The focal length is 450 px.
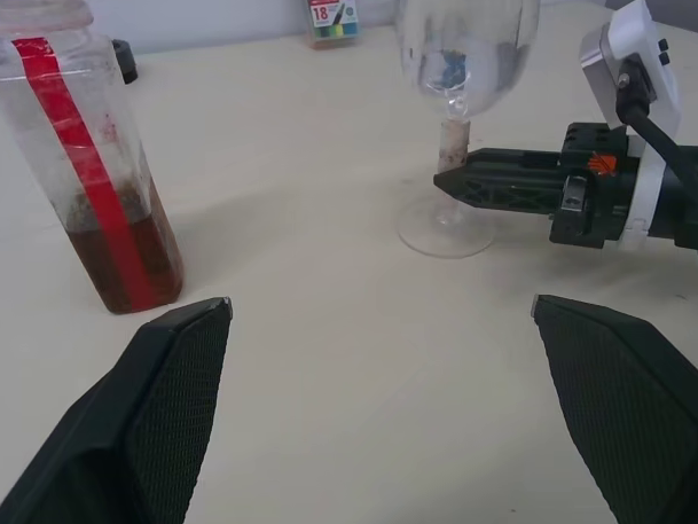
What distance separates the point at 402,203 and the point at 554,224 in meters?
0.128

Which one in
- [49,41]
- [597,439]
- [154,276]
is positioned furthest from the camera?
[154,276]

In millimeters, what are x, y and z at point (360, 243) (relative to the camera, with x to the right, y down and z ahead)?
(8, -12, 303)

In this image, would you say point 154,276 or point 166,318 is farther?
point 154,276

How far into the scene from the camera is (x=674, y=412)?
0.060 meters

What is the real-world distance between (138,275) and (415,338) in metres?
0.151

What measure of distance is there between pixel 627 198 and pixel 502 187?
6.1 cm

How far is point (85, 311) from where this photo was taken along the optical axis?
10.38 inches

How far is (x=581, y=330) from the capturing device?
3.27 inches

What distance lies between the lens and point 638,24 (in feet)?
0.591

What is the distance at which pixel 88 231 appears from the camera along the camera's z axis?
0.710 feet

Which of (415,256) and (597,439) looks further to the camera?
(415,256)

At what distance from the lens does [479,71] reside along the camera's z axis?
215 millimetres

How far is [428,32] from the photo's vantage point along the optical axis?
21.3cm

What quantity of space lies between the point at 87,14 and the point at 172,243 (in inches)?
4.78

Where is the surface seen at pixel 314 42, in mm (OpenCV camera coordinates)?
(-49, -319, 661)

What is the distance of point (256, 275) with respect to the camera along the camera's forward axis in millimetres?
282

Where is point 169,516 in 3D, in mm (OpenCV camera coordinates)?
(-27, 38, 67)

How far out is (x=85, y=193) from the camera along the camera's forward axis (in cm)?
20.4

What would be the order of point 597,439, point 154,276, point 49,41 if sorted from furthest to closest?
point 154,276
point 49,41
point 597,439

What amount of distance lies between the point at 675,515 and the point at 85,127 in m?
0.219

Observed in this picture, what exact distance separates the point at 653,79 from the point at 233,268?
0.238 m
